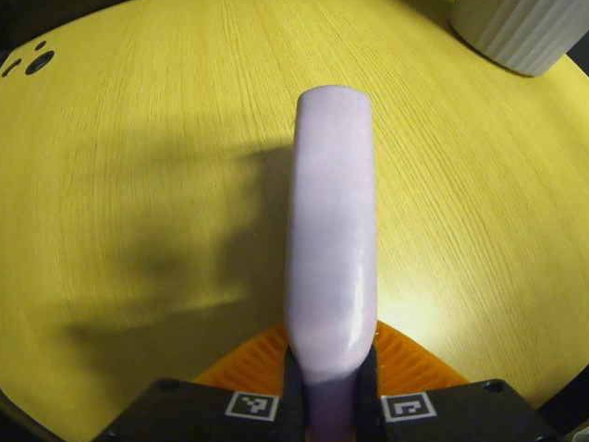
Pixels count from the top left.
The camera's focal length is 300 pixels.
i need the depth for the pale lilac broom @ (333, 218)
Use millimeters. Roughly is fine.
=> 113 mm
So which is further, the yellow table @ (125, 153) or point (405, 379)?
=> the yellow table @ (125, 153)
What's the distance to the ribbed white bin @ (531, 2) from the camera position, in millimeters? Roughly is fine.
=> 140 mm
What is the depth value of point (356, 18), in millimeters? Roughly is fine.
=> 255 mm
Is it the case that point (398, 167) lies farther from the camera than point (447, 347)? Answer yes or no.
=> yes
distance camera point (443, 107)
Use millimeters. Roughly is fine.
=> 220 mm
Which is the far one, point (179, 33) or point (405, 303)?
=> point (179, 33)
